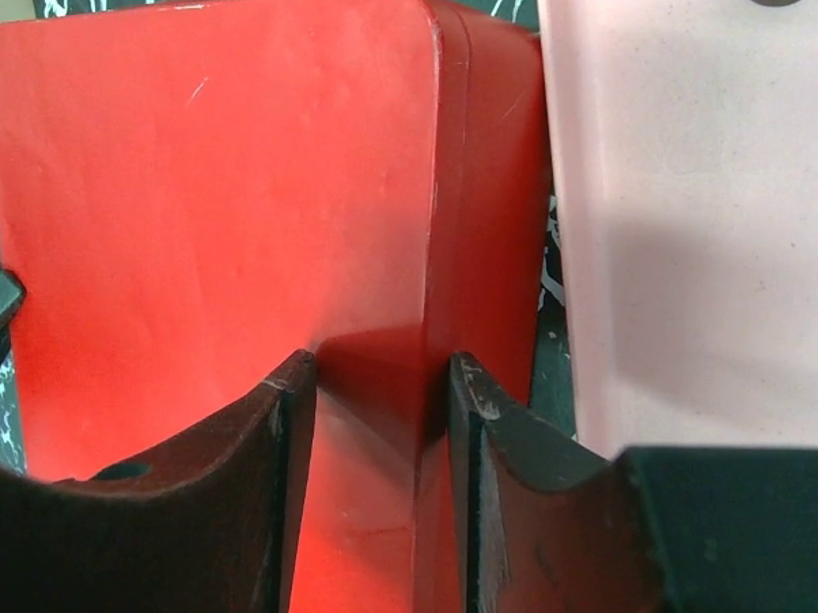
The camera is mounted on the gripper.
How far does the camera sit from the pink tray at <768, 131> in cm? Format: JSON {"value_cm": 13.7}
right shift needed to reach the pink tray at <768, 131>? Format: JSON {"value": true}
